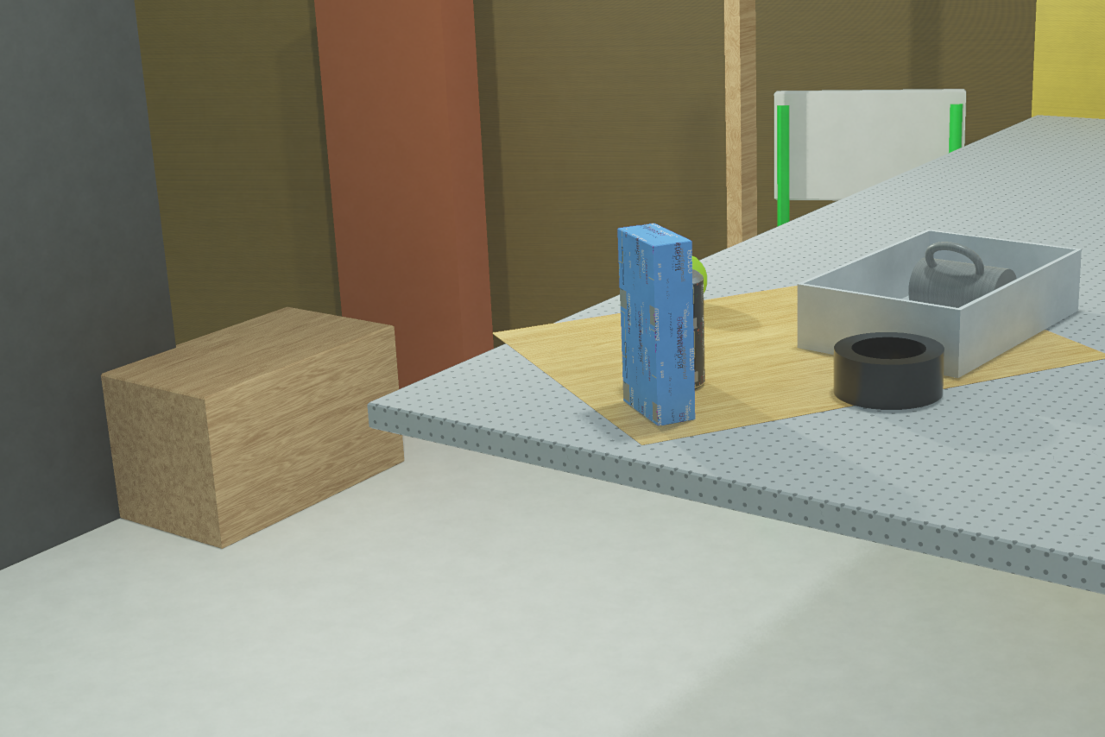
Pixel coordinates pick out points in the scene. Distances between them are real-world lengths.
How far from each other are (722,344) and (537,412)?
0.292 m

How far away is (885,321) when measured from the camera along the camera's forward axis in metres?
1.796

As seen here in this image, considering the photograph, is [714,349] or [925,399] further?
[714,349]

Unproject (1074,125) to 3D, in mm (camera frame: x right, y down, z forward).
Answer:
(978, -455, 3109)

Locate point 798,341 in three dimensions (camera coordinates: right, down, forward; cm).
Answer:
(27.9, -3.1, 187.7)

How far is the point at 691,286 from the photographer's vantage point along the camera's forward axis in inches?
63.98

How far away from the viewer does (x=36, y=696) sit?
297.5cm

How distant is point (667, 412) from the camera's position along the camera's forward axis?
1.655m

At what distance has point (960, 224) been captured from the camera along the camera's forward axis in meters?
2.406

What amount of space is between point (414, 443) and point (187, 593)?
0.906 m

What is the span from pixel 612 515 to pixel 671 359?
6.637ft

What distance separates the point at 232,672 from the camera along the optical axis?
3025mm

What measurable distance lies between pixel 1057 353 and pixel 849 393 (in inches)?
11.27

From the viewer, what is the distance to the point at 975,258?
1893mm

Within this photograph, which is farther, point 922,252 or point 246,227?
point 246,227

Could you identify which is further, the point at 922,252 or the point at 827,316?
the point at 922,252

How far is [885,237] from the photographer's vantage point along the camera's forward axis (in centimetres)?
235.3
